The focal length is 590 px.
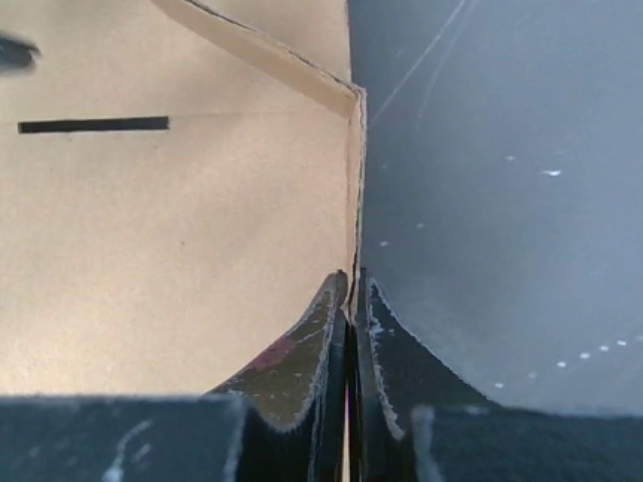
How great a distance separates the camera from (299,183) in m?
0.193

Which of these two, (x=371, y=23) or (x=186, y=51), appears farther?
(x=371, y=23)

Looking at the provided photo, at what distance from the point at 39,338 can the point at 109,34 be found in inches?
4.25

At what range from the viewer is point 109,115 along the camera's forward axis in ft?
0.662

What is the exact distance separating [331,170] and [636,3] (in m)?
0.159

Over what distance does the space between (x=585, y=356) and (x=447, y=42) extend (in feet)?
0.473

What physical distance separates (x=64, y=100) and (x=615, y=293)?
0.227m

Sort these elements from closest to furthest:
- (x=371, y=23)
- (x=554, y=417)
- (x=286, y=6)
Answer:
(x=554, y=417)
(x=286, y=6)
(x=371, y=23)

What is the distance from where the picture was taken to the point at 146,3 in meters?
0.194

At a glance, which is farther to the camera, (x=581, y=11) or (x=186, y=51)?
(x=581, y=11)

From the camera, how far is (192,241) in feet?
0.660

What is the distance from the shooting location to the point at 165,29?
0.639 feet

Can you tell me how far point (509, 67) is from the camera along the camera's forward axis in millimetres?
234

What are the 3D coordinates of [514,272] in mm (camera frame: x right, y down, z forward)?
(80, 13, 239)

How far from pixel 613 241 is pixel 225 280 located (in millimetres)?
161

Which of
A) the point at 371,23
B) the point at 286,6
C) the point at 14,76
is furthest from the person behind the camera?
the point at 371,23

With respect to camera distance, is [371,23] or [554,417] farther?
[371,23]

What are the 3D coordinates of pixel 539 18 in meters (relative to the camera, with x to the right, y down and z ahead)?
(0.092, -0.094, 0.233)

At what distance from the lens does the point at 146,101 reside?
199 millimetres

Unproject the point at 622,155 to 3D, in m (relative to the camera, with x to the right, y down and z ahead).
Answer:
(0.128, -0.036, 0.237)

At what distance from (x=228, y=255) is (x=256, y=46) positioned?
0.227 feet

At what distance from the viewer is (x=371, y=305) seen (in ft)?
0.393

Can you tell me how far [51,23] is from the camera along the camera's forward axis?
7.91 inches
